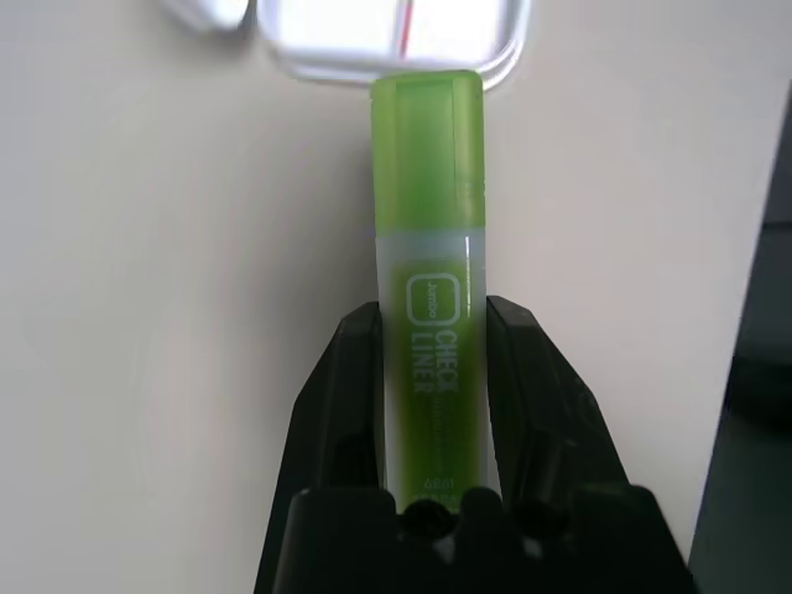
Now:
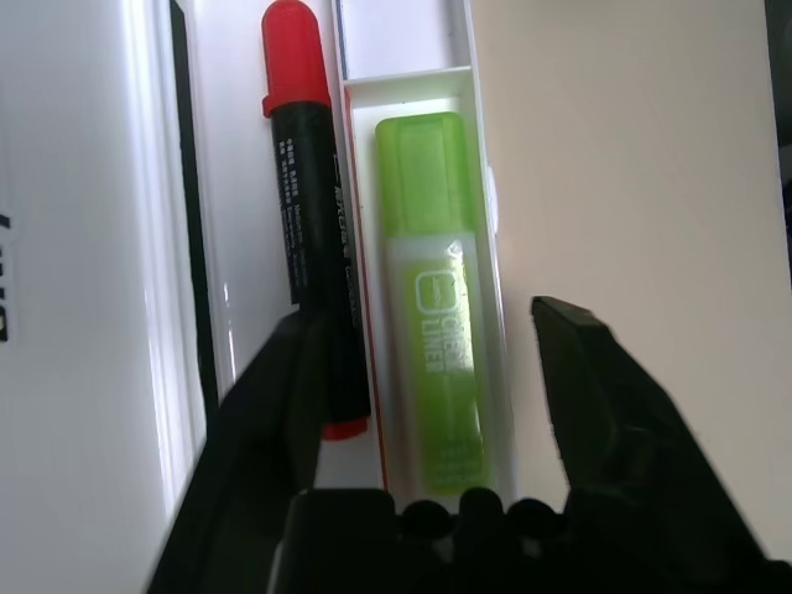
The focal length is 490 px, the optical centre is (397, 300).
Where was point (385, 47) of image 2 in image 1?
out of view
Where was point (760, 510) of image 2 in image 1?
[745, 116]
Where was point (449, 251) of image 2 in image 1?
moved
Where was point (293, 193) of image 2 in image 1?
out of view
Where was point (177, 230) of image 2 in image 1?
out of view
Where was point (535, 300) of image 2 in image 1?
on the gripper
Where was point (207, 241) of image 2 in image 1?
out of view
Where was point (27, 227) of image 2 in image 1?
out of view
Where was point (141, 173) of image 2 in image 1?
out of view
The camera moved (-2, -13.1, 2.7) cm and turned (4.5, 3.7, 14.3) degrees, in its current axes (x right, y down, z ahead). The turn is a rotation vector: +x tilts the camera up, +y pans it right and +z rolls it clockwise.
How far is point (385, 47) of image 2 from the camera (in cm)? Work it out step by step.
Same point in image 1: out of view, so can't triangulate
Estimated depth ~ 14.6 cm
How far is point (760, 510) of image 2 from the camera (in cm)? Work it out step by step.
Same point in image 1: (745, 116)
Lens distortion: small
Corrected for the turn = (745, 116) rotated by (-4.5, -3.7, -14.3) degrees = (643, 94)
Parallax in y = 94 - 510 = -416 px
Pixels from centre = 94 - 300 = -206 px
Depth = (focal length * move down - pixels from centre * move ahead) / parallax = (490 * (-13.1) - (-206) * 2.7) / (-416) = (-6419 - (-556.2)) / (-416) = -5862.8 / (-416) = 14.1 cm
